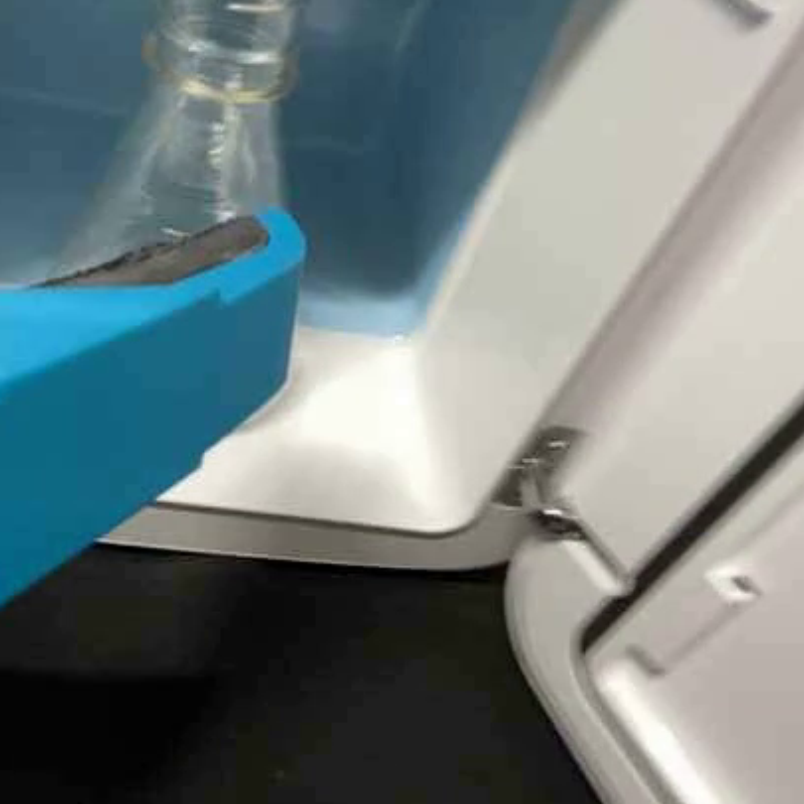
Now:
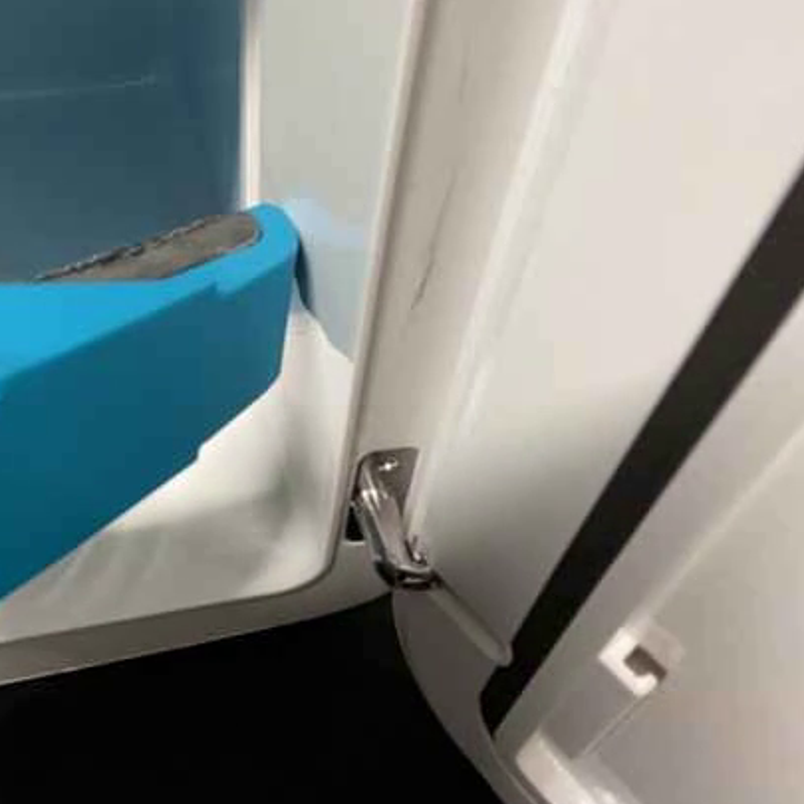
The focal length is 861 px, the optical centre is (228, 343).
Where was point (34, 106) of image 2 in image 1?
hidden
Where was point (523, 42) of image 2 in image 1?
[787, 161]
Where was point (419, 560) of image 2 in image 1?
[566, 512]
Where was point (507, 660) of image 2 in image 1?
[625, 589]
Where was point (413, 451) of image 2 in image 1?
[588, 431]
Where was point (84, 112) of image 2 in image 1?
[291, 158]
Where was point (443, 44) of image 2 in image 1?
[738, 152]
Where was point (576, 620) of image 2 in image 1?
[703, 547]
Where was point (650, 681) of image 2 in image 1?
[745, 596]
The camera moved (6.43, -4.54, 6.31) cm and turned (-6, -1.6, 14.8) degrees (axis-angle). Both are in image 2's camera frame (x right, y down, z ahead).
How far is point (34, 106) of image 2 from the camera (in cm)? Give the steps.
Match in image 1: hidden, so can't triangulate
Estimated depth ≈ 32.2 cm
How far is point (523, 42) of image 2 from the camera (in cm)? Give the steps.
Match in image 1: (787, 161)
Lens distortion: too large to triangulate
Estimated depth ≈ 9.5 cm
